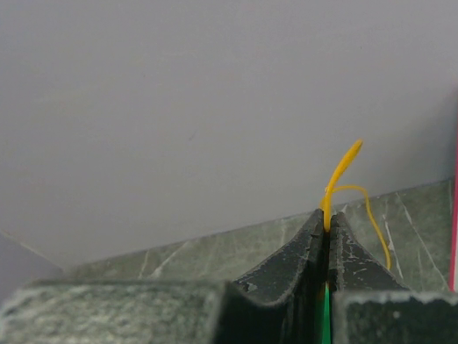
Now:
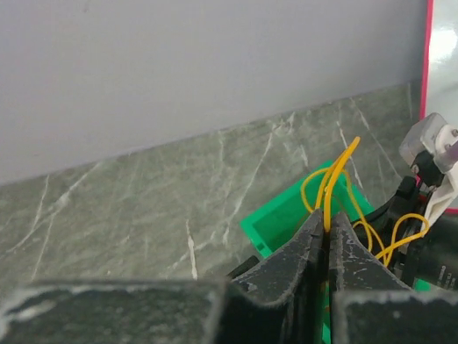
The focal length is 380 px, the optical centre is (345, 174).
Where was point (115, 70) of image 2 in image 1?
[206, 177]
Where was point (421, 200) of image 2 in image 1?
hidden
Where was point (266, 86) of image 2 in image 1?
[322, 185]
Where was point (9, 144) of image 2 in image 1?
[125, 227]
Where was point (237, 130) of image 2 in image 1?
[297, 219]
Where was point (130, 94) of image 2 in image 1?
[215, 192]
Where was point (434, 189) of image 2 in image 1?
hidden
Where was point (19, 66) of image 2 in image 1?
[141, 176]
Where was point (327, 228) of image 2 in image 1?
on the gripper
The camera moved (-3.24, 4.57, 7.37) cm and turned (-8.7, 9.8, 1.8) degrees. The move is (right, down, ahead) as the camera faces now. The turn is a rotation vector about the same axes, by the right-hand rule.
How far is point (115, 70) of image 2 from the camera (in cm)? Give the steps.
Match in image 1: (206, 177)
Lens distortion: small
Corrected for the turn = (206, 177) rotated by (8.7, -9.8, -1.8) degrees = (124, 122)
Shift in y = 122 - 70 = 52 px
Pixels from centre = 122 - 174 = -52 px
Depth = (focal length * move down - pixels from centre * move ahead) / shift = (380 * 4.57 - (-52) * 7.37) / 52 = (1736.6 - (-383.24)) / 52 = 2119.84 / 52 = 40.8 cm
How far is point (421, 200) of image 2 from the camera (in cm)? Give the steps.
Match in image 1: hidden, so can't triangulate
Depth by eye: about 29.5 cm
